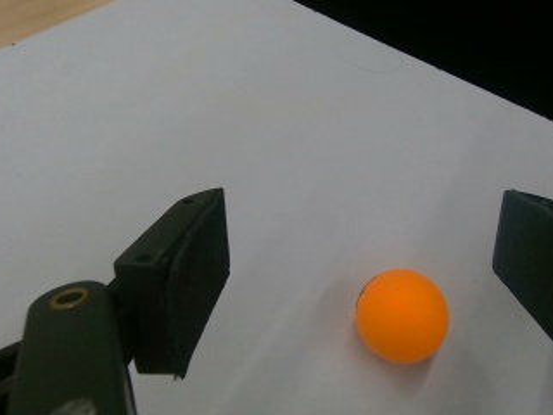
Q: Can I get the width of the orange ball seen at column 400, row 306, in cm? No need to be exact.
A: 4
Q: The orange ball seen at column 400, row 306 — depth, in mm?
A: 151
